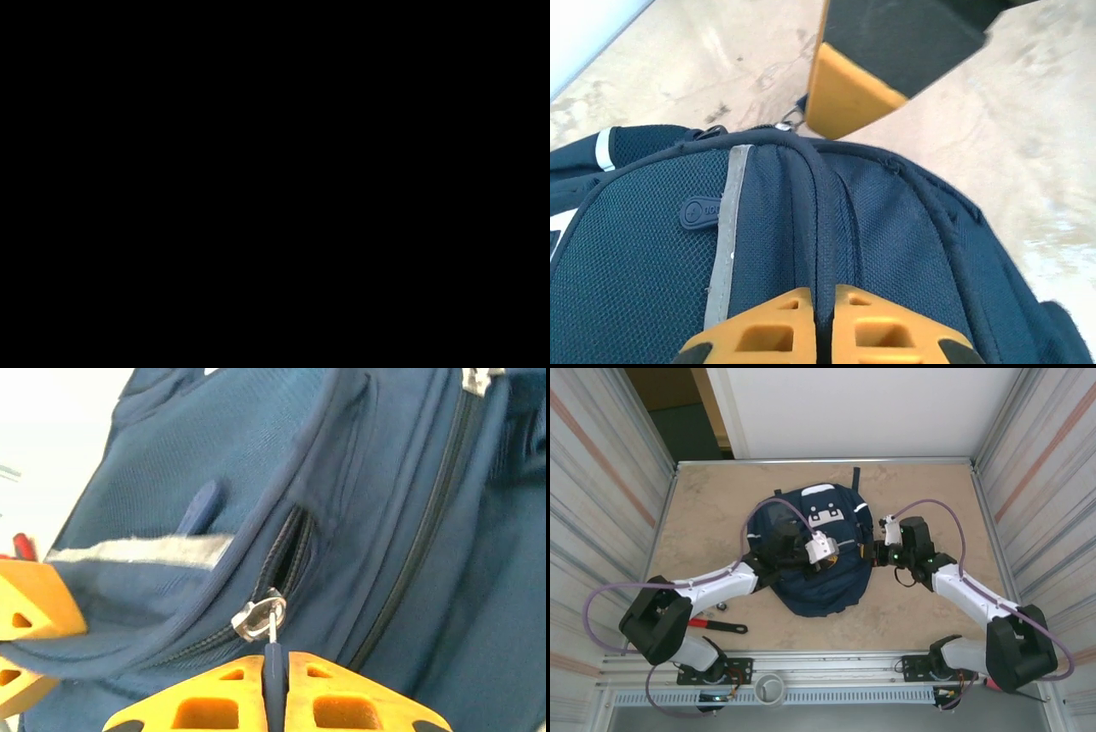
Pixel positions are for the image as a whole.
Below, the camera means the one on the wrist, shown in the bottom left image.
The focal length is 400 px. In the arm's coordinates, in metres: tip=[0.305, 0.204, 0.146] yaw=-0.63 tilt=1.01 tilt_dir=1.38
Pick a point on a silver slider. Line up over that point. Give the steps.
Silver slider: pixel (259, 621)
Going straight down, the gripper lands at: (437, 694)
Error right in the image ≈ -0.011 m
Error up in the image ≈ 0.015 m
Image right, in the arm's axes = (cos(yaw), sin(yaw)) = (cos(-0.63), sin(-0.63)) = (0.808, -0.589)
Image up, in the arm's axes = (-sin(yaw), cos(yaw)) = (0.589, 0.808)
Move = error right * image right + error up * image up = -0.011 * (0.808, -0.589) + 0.015 * (0.589, 0.808) = (0.000, 0.019) m
Target = tip + move = (0.305, 0.204) + (0.000, 0.019) = (0.305, 0.223) m
Distance to move = sqrt(0.000^2 + 0.019^2) = 0.019 m
Lined up to begin with (within 0.02 m)? 0.019 < 0.02, so yes
